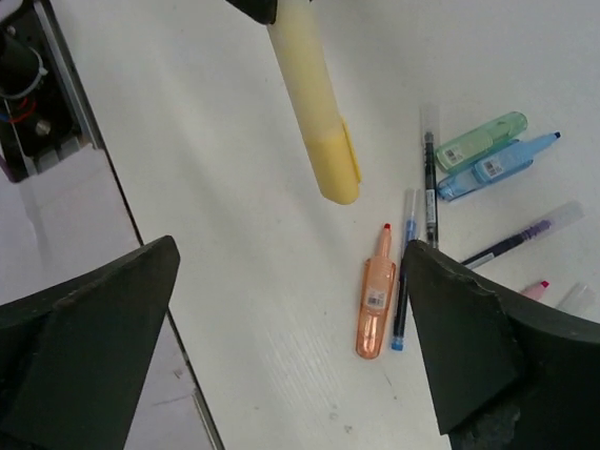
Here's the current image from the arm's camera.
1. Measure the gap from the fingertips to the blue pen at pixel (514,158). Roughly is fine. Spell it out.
Two hundred eighty-two millimetres
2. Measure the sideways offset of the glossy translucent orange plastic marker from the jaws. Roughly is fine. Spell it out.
Sixty-nine millimetres right
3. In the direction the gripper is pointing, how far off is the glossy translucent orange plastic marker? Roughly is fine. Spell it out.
Ninety-nine millimetres
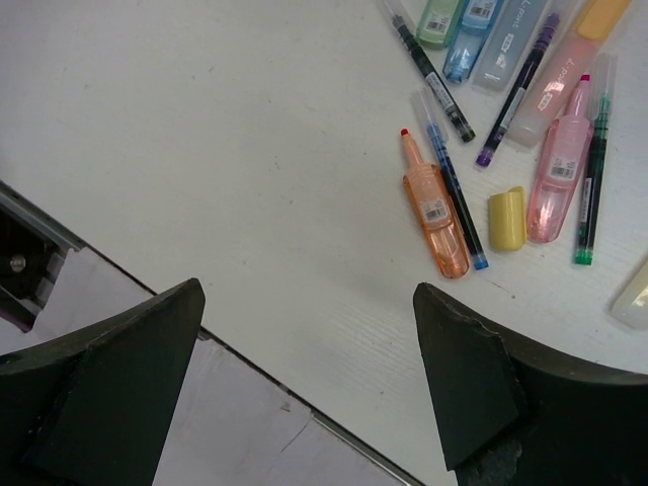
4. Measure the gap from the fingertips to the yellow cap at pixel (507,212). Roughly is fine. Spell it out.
One hundred eighty millimetres
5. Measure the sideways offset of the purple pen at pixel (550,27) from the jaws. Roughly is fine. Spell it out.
One hundred sixty-three millimetres right
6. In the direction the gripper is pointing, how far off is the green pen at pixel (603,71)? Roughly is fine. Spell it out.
One hundred eighty-one millimetres
